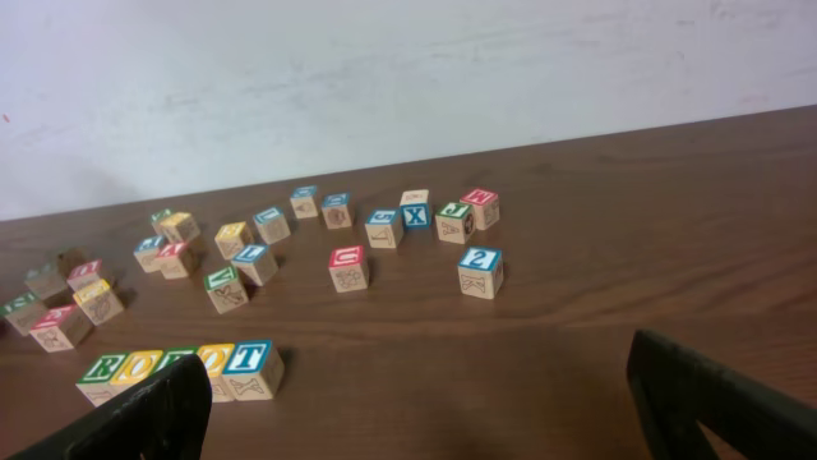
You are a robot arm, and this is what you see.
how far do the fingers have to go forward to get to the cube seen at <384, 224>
Approximately 31.6 cm

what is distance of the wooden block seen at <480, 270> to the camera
Approximately 33.4 cm

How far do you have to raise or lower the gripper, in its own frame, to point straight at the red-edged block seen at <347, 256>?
11.3 cm down

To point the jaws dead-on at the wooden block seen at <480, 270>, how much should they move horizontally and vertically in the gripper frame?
6.0 cm right and 9.8 cm down

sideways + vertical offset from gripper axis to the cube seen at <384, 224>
2.2 cm left and 10.1 cm down

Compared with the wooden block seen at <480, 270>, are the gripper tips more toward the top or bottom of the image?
Bottom

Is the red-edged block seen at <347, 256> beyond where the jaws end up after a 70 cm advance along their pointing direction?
Nope

